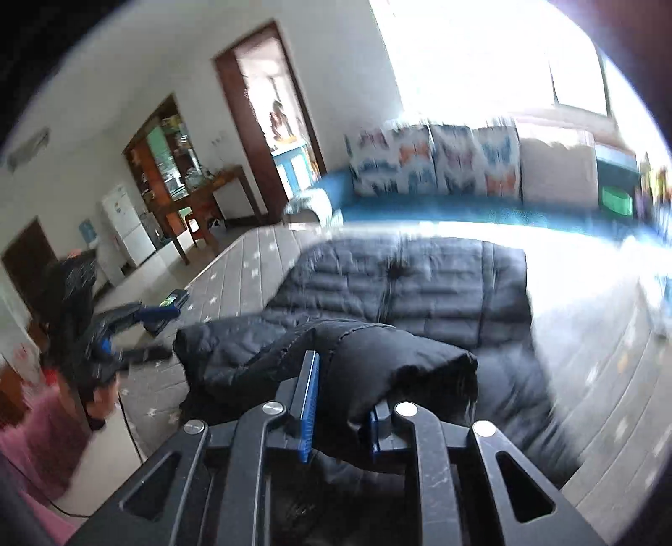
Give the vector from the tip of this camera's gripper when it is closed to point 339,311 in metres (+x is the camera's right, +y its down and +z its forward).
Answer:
(0.004, -0.007, 0.241)

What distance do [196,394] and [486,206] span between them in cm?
148.8

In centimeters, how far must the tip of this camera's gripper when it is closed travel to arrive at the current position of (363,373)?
3.3

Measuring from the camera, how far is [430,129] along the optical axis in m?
1.29

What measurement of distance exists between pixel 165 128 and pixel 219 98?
4.187 feet

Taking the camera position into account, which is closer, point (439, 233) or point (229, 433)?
point (229, 433)

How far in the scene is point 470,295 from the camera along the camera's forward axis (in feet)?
1.02

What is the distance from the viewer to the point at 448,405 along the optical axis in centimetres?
11.0

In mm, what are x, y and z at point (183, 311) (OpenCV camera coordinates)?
(-381, 52, 563)

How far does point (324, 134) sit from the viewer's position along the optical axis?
1773 mm

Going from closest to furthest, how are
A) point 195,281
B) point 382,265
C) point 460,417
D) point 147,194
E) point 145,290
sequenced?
point 460,417
point 382,265
point 195,281
point 145,290
point 147,194

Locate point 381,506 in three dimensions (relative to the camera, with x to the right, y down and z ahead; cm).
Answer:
(3.7, 17.5, 15.3)

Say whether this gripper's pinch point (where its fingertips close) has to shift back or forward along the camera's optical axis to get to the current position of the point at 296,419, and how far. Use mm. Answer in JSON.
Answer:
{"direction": "back", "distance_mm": 57}

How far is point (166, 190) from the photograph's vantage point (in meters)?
3.09

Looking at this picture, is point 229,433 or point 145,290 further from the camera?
point 145,290

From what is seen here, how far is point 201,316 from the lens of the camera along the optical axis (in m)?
0.52

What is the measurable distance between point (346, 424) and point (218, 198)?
10.240 feet

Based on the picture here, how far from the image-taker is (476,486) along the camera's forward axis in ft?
0.15

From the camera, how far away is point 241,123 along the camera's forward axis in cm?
202.6

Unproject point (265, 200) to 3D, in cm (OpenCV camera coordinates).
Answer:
(-74.4, -93.6, 251.1)

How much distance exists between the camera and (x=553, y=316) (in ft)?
0.90

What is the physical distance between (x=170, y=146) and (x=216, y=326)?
141.86 inches

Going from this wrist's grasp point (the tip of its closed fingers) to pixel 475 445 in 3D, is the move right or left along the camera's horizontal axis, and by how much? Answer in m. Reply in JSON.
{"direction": "right", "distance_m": 0.038}

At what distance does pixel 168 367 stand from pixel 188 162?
3.17 m

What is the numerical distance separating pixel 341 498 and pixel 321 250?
1.393 ft

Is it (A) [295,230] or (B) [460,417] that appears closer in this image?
(B) [460,417]

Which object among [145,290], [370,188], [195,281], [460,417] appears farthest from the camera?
[145,290]
